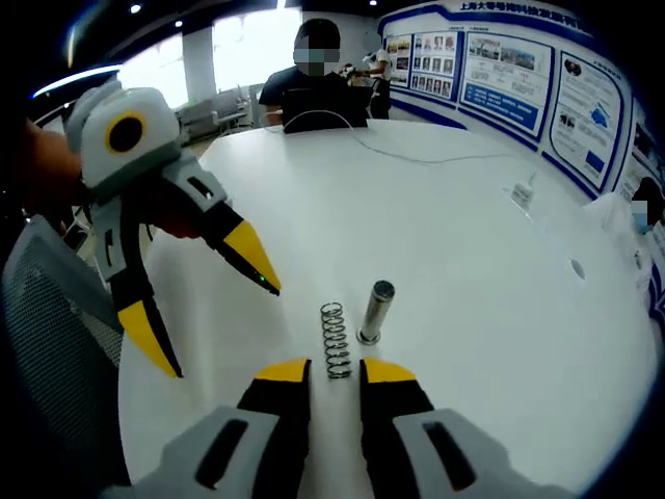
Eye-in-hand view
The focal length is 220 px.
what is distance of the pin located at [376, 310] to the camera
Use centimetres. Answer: 11.0
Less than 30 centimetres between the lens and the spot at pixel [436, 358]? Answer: Yes.
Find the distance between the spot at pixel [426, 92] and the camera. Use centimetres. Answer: 236.1
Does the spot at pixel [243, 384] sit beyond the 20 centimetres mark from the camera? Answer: No.
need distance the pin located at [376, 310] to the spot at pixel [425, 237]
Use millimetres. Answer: 139
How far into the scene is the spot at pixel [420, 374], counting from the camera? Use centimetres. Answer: 12.5
